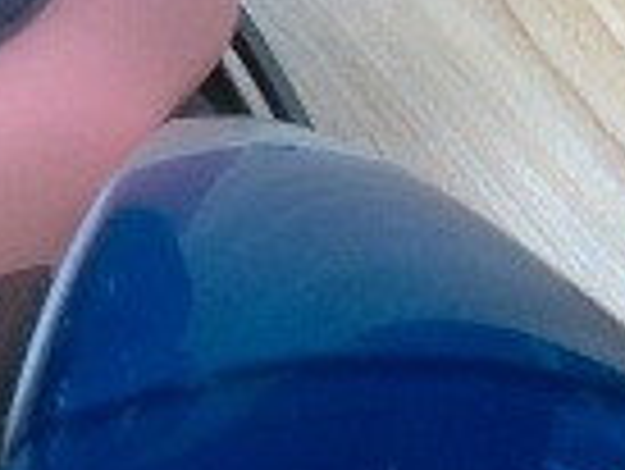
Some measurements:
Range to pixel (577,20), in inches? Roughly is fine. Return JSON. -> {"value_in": 9}
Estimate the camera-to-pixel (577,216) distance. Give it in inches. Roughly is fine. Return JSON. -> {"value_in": 9}
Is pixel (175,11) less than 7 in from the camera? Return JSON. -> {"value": true}
